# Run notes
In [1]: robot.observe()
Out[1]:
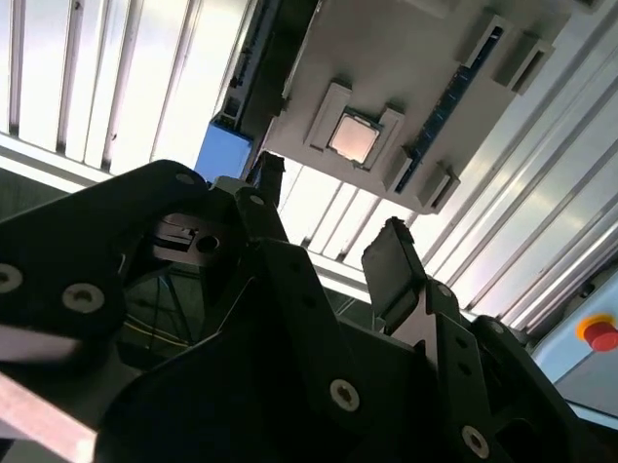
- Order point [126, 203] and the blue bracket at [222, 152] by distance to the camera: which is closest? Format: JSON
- {"answer": "point [126, 203]"}
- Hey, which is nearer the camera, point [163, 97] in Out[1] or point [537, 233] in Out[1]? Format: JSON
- {"answer": "point [163, 97] in Out[1]"}
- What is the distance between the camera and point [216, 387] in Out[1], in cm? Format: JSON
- {"answer_cm": 6.4}
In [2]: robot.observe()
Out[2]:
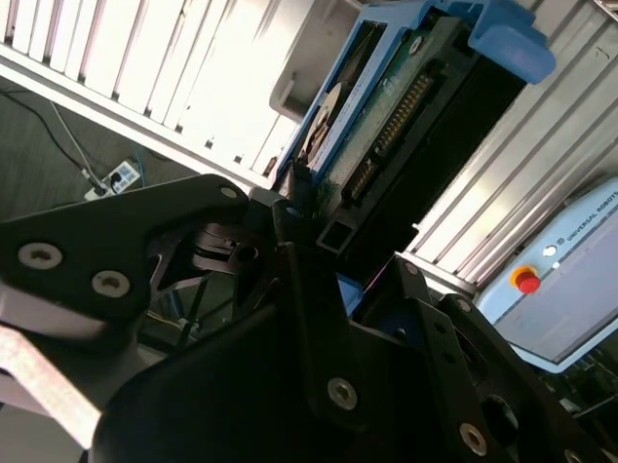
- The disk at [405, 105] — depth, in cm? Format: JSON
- {"answer_cm": 10.3}
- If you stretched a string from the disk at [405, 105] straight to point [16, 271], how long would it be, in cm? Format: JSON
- {"answer_cm": 9.3}
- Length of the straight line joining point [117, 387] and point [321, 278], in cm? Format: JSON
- {"answer_cm": 4.6}
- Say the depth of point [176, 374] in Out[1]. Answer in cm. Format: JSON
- {"answer_cm": 6.2}
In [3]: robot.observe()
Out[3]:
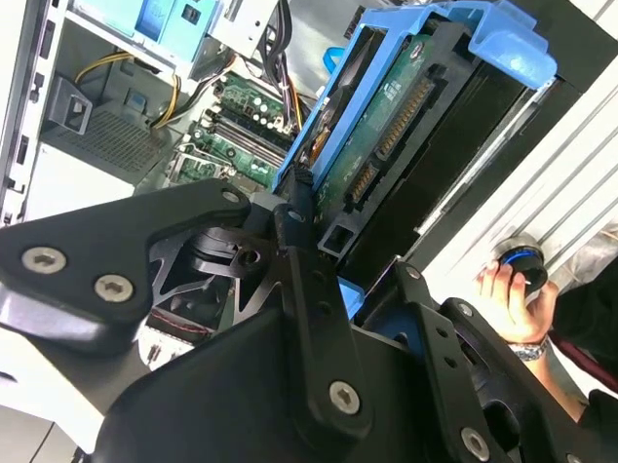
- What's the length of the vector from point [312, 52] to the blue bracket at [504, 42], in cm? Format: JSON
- {"answer_cm": 35.4}
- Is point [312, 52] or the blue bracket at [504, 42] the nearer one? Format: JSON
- {"answer": "blue bracket at [504, 42]"}
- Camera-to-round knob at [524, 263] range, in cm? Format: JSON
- {"answer_cm": 51.3}
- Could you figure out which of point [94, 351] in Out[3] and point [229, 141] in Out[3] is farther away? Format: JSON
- {"answer": "point [229, 141] in Out[3]"}
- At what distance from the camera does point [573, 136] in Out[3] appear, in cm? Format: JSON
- {"answer_cm": 46.7}
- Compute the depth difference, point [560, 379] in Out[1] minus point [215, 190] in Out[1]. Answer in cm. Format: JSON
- {"answer_cm": 32.2}
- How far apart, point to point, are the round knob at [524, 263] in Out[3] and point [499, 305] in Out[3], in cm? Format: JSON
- {"answer_cm": 6.7}
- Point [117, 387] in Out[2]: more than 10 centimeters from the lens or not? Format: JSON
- {"answer": false}
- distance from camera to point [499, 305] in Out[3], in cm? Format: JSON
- {"answer_cm": 53.2}
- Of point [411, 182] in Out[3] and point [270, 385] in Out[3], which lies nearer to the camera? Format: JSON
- {"answer": "point [270, 385] in Out[3]"}
